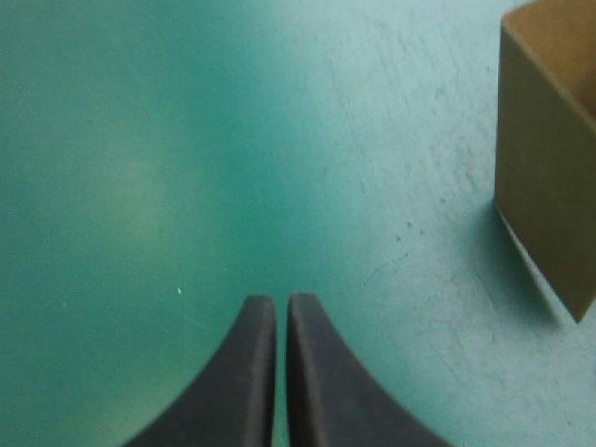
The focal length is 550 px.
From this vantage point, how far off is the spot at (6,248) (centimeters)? 48.2 centimeters
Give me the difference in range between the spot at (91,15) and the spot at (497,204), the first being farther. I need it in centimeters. 15.9 centimeters
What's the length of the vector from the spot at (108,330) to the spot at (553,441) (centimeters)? 31.7 centimeters
